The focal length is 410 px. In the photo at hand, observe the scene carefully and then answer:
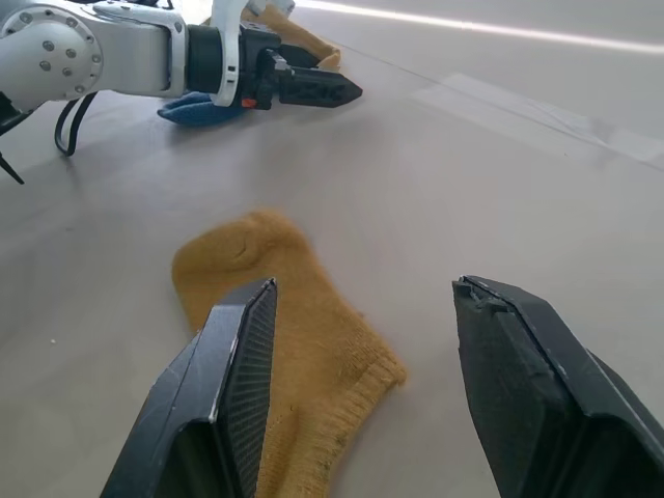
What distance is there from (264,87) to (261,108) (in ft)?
0.072

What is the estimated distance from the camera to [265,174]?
0.996 feet

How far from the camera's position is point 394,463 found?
155mm

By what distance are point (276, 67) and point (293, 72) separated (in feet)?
0.045

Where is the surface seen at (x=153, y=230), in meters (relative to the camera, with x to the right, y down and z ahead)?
(-0.118, -0.012, 0.276)

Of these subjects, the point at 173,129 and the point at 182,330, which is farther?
the point at 173,129

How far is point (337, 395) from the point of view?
16.8 cm

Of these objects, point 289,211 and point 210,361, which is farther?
point 289,211

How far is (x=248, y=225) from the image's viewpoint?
232 mm

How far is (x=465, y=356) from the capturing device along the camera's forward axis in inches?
3.55

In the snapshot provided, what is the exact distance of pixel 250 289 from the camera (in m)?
0.088

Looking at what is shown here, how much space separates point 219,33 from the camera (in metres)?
0.310

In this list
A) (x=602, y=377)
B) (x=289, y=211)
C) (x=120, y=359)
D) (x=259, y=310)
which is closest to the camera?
(x=602, y=377)

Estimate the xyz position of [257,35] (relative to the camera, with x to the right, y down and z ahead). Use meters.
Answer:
(-0.054, -0.168, 0.321)

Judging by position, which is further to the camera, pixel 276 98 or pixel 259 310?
pixel 276 98

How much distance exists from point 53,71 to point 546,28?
0.444m

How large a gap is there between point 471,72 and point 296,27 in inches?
7.04

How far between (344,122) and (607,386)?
306 millimetres

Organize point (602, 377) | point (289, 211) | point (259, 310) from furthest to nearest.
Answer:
point (289, 211) > point (259, 310) > point (602, 377)

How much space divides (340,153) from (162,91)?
145 mm

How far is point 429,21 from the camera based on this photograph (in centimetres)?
47.1

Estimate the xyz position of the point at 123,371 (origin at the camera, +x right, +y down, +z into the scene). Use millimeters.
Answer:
(-102, 62, 204)

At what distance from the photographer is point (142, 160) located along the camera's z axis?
0.344 metres
